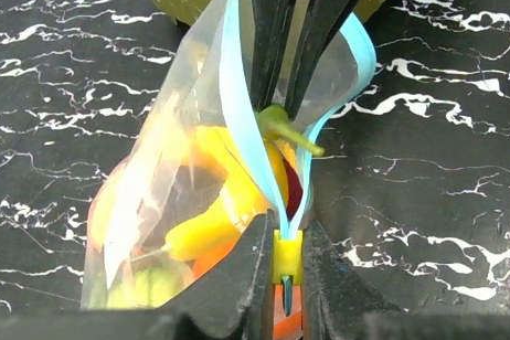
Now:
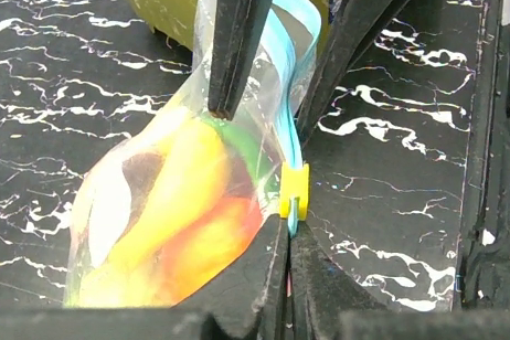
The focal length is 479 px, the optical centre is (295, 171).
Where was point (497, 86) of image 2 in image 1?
out of view
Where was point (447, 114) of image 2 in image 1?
[494, 81]
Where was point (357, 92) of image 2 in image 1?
[393, 66]
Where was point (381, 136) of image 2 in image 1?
[422, 112]
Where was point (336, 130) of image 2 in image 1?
[373, 110]
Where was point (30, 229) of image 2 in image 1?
[69, 236]
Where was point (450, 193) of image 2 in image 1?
[504, 168]
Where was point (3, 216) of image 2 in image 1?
[43, 225]
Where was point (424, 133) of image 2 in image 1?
[469, 104]
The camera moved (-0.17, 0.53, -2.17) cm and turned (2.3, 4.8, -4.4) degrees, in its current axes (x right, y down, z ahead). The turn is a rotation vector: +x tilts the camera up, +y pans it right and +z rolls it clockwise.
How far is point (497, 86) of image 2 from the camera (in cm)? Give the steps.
In image 1: out of view, so can't triangulate
Depth by eye ≈ 45.2 cm
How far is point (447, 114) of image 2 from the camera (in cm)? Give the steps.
In image 1: (494, 81)
Lens distortion: small
With the camera's turn undone = (494, 81) rotated by (-2.3, -4.8, 4.4) degrees = (453, 117)
Parallax in x = 453 − 447 = 6 px, too small to triangulate
Depth by eye ≈ 43.6 cm
